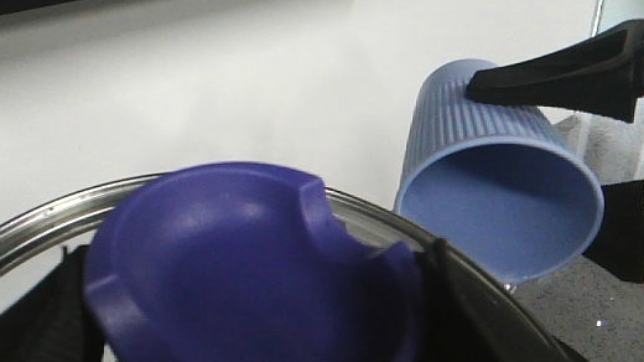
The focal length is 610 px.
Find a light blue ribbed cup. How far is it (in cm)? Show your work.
Position in the image: (494, 182)
Opposite edges: (415, 107), (567, 263)
Size in pixels = √((567 - 415)² + (263 - 107)²) = 218 px
True size ≈ 10.9 cm
Depth = focal length · true size / size in pixels = 610 · 10.9 / 218 = 30.5 cm
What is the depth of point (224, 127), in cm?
47.9
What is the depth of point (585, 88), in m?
0.268
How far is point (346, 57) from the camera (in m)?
0.531
